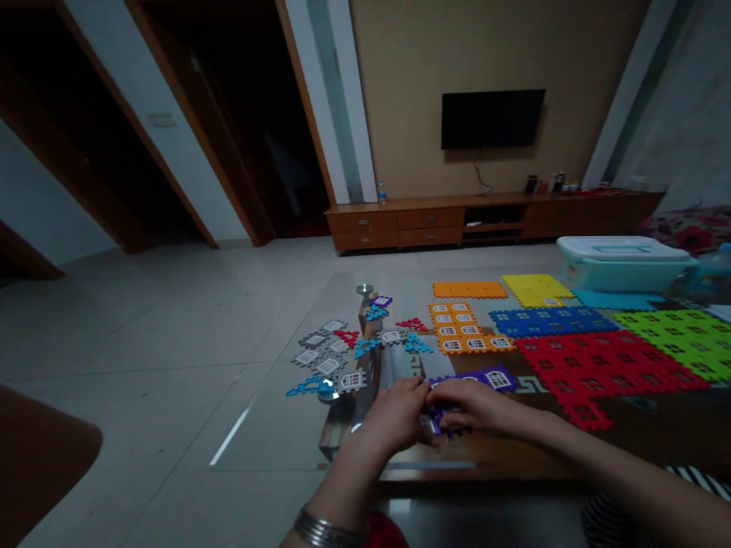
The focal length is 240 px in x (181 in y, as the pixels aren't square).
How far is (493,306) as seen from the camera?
56.3cm

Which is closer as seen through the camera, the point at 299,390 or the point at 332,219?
the point at 299,390

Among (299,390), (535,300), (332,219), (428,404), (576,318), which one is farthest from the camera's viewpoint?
(332,219)

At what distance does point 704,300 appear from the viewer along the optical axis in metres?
0.478

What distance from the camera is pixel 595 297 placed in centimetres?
53.8

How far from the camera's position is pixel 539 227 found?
1.744 metres

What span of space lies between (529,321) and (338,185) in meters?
1.964

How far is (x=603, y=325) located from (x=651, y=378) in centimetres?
15.0

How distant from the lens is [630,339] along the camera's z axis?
0.403m

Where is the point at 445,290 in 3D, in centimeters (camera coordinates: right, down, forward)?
(22.9, 6.3, 65.8)

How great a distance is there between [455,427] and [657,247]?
2.532ft

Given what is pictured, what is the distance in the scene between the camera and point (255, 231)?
266.1cm

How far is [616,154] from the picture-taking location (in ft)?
5.377

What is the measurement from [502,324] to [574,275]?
33.0 centimetres

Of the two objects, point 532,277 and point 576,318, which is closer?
point 576,318

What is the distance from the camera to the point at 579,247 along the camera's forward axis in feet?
1.896

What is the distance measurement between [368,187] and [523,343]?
1923mm

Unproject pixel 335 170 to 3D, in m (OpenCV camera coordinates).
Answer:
(-0.225, -1.083, 1.943)

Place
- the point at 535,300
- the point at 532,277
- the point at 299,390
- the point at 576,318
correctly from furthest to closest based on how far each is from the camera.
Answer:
the point at 532,277, the point at 535,300, the point at 576,318, the point at 299,390

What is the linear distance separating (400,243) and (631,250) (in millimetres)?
1539

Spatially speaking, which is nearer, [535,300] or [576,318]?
[576,318]

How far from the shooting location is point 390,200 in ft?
6.756

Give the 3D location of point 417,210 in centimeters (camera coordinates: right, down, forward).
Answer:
(40.7, -64.7, 180.4)
